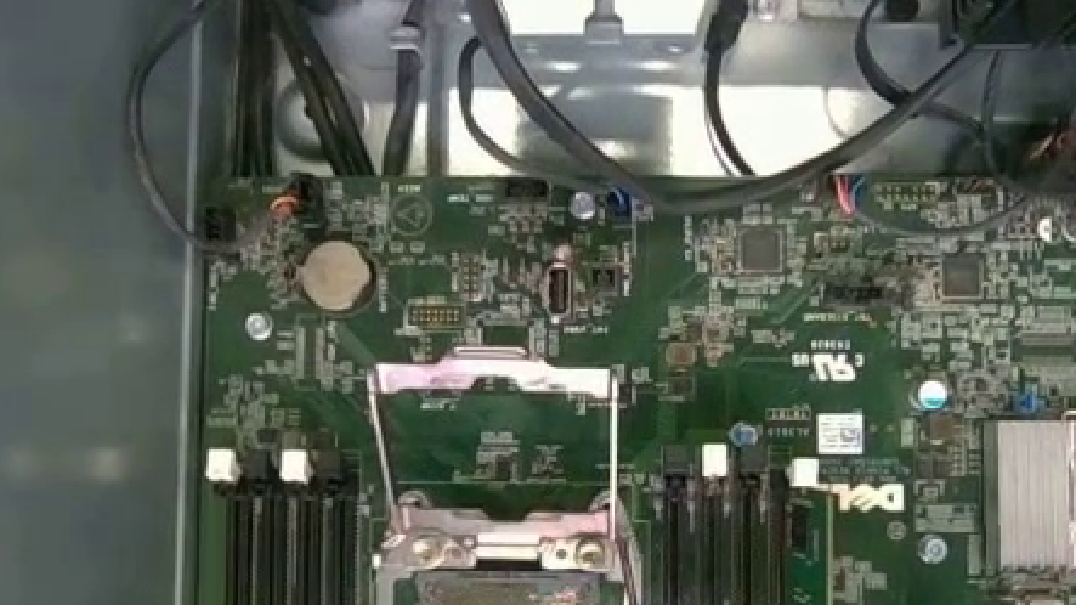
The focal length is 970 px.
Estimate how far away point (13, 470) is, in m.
0.198
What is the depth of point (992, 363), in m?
0.276
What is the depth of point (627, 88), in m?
0.297
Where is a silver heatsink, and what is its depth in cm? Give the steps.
Location: (1069, 482)
Edges: (1072, 421), (1072, 569)
Size in the image = 569 - 421 = 148 px
Actual size: about 4.1 cm
Depth = focal length * actual size / size in the image = 970 * 4.1 / 148 = 26.9 cm
